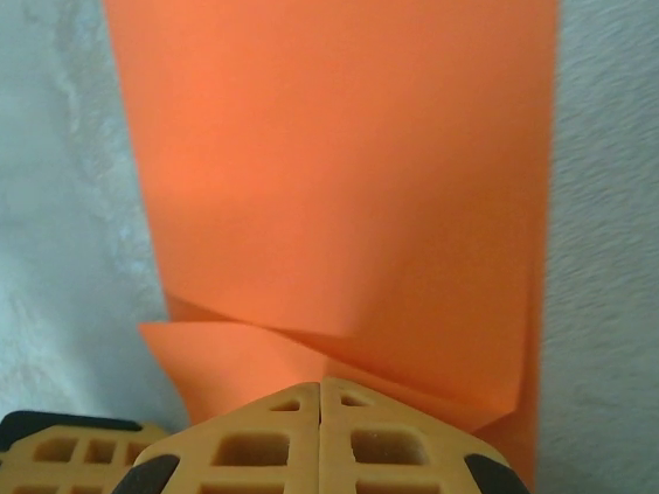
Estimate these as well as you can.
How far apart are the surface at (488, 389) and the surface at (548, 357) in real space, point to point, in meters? ~0.012 meters
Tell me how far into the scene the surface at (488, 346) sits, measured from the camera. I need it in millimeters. ~76 millimeters
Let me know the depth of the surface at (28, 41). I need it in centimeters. ~14.3 centimeters
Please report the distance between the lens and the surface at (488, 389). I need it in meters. ~0.078 meters
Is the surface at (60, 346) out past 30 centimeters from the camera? No
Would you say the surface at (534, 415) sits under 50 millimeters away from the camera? No
